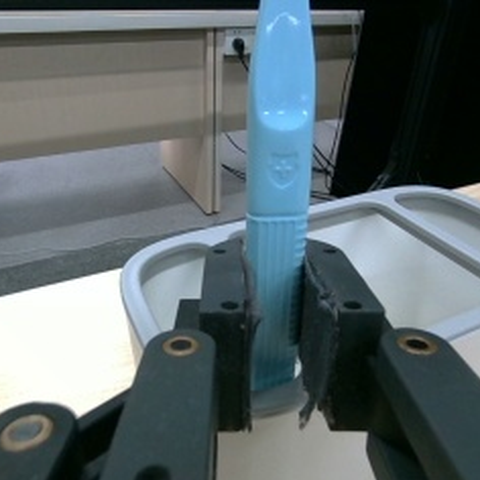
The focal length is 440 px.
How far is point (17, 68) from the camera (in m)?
1.250
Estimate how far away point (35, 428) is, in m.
0.056
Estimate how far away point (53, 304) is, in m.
0.295
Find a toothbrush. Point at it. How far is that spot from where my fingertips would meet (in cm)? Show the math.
Where the fingertips would meet: pixel (273, 273), depth ~ 11.4 cm
Toothbrush: pixel (281, 76), depth ~ 8.1 cm
Ahead = object depth - fingertip depth = 8.1 - 11.4 = -3.3 cm
Right of the fingertips ~ -0.1 cm
Down from the fingertips ~ -3.9 cm
Straight-line distance = sqrt(ahead**2 + right**2 + down**2) = sqrt((-3.3)**2 + (-0.1)**2 + (-3.9)**2) = 5.1 cm
